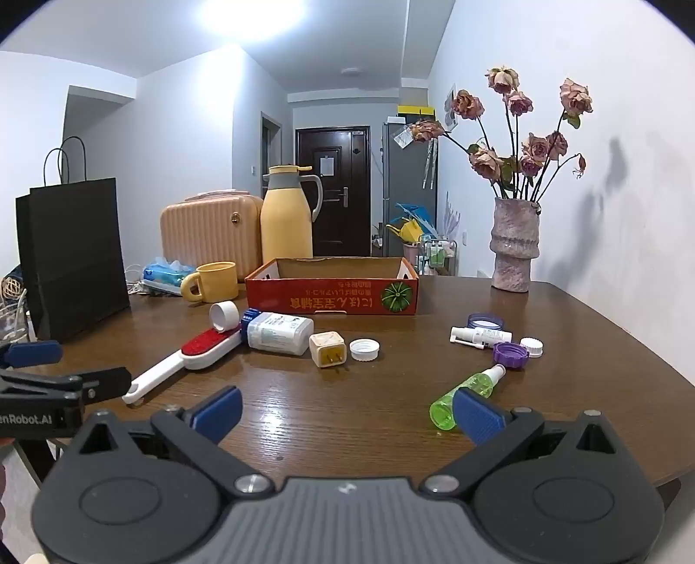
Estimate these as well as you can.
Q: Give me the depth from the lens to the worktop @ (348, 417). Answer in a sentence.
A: The distance between the lens and the worktop @ (348, 417) is 328 mm.
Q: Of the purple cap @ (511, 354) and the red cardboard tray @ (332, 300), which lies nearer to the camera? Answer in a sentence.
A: Between the purple cap @ (511, 354) and the red cardboard tray @ (332, 300), the one closer to the camera is the purple cap.
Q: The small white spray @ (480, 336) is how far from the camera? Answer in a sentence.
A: Seen from the camera, the small white spray @ (480, 336) lies at a depth of 465 mm.
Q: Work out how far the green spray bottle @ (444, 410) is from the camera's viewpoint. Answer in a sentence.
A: The picture puts the green spray bottle @ (444, 410) at a depth of 300 mm.
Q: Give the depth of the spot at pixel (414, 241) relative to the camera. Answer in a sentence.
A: The range from the camera to the spot at pixel (414, 241) is 2820 mm.
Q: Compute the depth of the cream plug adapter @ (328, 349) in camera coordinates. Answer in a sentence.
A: The scene depth at the cream plug adapter @ (328, 349) is 419 mm.
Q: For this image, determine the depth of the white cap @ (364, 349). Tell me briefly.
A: The depth of the white cap @ (364, 349) is 443 mm.
